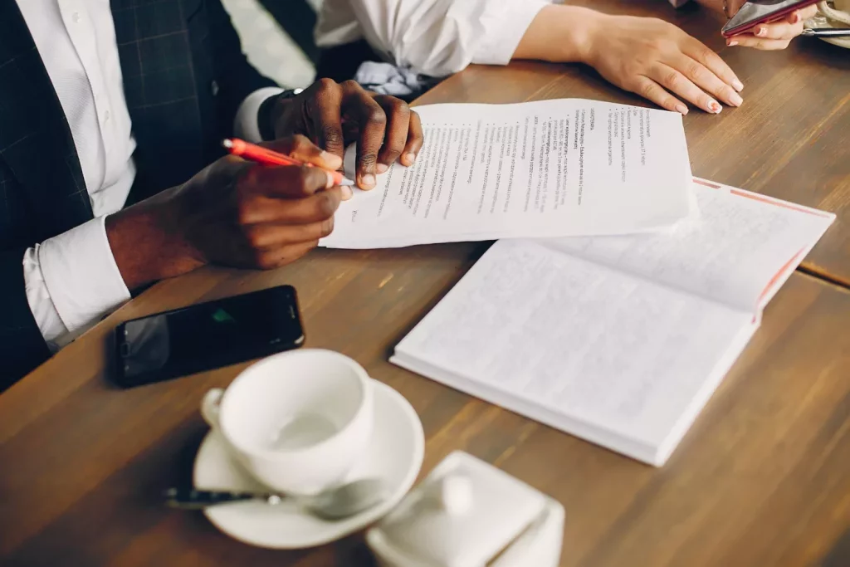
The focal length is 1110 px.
At full length, the white saucer seen at 295,524 measures close to 14.2 centimetres.
The estimated width of the white coffee cup seen at 295,418 is 10.0 centimetres.
Measured from the camera, the closer of the white saucer seen at 295,524 and the black smartphone seen at 207,337 is the white saucer.
The span of the black smartphone seen at 207,337 along its longest direction is 13.9 centimetres.
